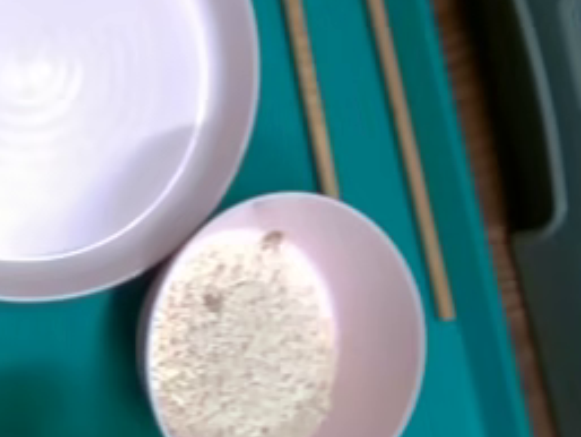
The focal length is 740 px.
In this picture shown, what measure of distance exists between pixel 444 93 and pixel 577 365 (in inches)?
5.96

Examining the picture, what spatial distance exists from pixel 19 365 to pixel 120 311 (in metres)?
0.047

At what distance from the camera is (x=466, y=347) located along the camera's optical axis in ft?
1.260

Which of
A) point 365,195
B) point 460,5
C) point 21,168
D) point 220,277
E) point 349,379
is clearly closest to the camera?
point 21,168

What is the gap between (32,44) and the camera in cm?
28.1

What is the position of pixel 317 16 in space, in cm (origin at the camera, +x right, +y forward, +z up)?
(1.0, 35.3, 9.0)

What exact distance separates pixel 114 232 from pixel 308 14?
0.448 feet

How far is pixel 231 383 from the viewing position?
0.977 ft

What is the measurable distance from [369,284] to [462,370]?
3.78 inches

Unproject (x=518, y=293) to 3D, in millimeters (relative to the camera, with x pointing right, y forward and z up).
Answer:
(115, 411, -40)

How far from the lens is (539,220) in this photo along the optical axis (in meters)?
0.391

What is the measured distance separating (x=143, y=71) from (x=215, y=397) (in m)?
0.136

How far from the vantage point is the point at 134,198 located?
11.69 inches

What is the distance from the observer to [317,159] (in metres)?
0.345

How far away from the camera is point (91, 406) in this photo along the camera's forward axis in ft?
0.939

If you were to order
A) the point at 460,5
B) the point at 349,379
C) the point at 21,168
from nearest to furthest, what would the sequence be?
the point at 21,168, the point at 349,379, the point at 460,5

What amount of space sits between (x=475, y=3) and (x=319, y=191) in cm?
12.8

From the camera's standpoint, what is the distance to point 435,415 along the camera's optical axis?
374 mm

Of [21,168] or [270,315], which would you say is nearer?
[21,168]

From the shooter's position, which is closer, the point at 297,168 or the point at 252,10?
the point at 252,10

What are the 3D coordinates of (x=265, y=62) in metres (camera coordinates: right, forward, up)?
(-0.013, 0.337, 0.068)

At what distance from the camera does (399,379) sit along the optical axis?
312 millimetres

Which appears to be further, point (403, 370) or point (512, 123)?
point (512, 123)
